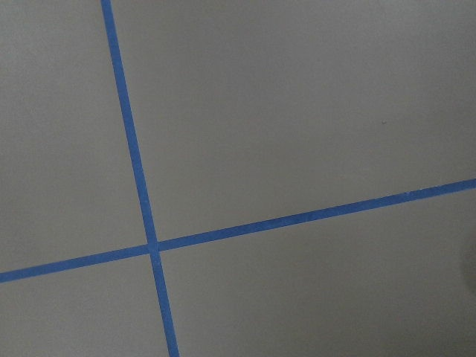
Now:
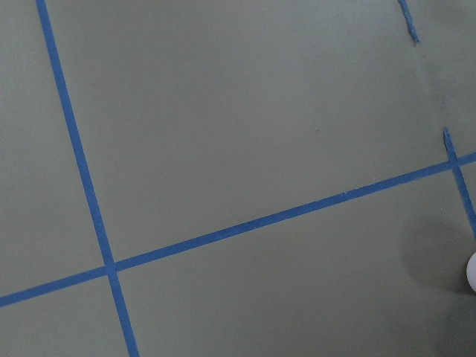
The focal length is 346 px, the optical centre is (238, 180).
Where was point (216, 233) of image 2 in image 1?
[265, 222]
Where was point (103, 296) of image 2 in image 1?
[144, 275]
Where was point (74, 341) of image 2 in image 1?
[111, 316]
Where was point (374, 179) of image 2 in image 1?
[441, 181]
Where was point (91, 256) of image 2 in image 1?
[135, 232]
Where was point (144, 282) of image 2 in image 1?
[186, 265]
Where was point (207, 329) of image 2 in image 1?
[247, 319]
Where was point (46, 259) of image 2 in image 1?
[89, 232]
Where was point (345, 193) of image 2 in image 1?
[408, 193]
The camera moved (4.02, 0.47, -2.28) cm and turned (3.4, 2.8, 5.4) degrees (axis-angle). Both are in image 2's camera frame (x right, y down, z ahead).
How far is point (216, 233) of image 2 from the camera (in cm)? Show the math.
Match in image 1: (265, 222)
Lens distortion: small
With the camera's turn undone = (265, 222) rotated by (-3.4, -2.8, -5.4) degrees = (253, 241)
Parallax in x = 253 − 216 = 37 px
Pixels from centre = 253 − 238 = 15 px
Depth = (focal length × move right − pixels from centre × move ahead) ÷ parallax = (346 × 4.02 − 15 × (-2.28)) ÷ 37 = (1390.92 − (-34.2)) ÷ 37 = 1425.12 ÷ 37 = 38.5 cm
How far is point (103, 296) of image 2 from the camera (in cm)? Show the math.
Match in image 1: (144, 275)
Lens distortion: small
With the camera's turn undone = (144, 275) rotated by (-3.4, -2.8, -5.4) degrees = (134, 309)
Parallax in x = 134 − 103 = 31 px
Pixels from centre = 134 − 238 = -104 px
Depth = (focal length × move right − pixels from centre × move ahead) ÷ parallax = (346 × 4.02 − (-104) × (-2.28)) ÷ 31 = (1390.92 − 237.12) ÷ 31 = 1153.8 ÷ 31 = 37.2 cm
